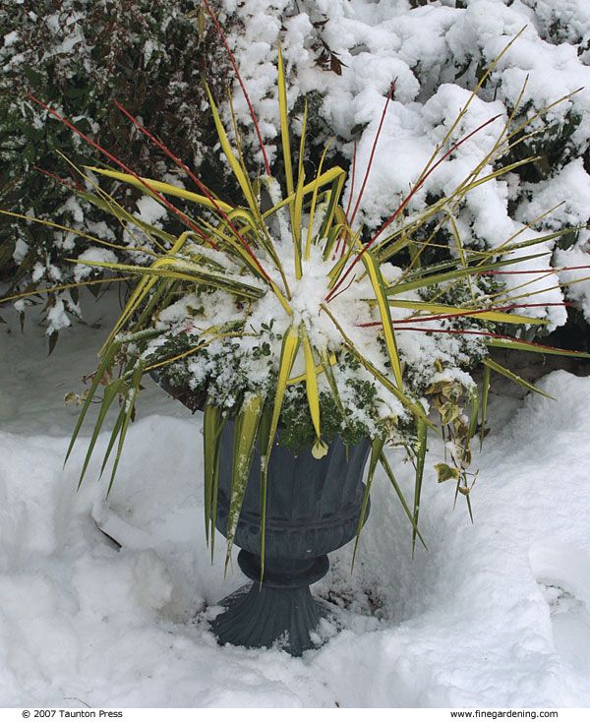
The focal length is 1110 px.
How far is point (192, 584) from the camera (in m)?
2.719
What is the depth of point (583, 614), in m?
2.531
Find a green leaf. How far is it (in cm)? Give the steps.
Pixel: (241, 463)
Endpoints: (225, 568), (253, 396)
Size in pixels = √((253 − 225)² + (568 − 396)²) = 174 px
Physical size ≈ 33.1 cm
Distance from the camera = focal length × physical size / size in pixels = 1110 × 33.1 / 174 = 211.2 cm
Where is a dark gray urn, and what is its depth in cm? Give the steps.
Pixel: (287, 540)
Endpoints: (256, 646), (334, 438)
Size in pixels = √((334 − 256)² + (646 − 438)²) = 222 px
Physical size ≈ 47.9 cm
Distance from the camera = focal length × physical size / size in pixels = 1110 × 47.9 / 222 = 239.5 cm
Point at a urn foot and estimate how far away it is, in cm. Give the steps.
Pixel: (273, 605)
Endpoints: (218, 640), (328, 565)
Size in pixels = √((328 − 218)² + (640 − 565)²) = 133 px
Physical size ≈ 30.5 cm
Distance from the camera = focal length × physical size / size in pixels = 1110 × 30.5 / 133 = 254.5 cm
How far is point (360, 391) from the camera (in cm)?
218.6
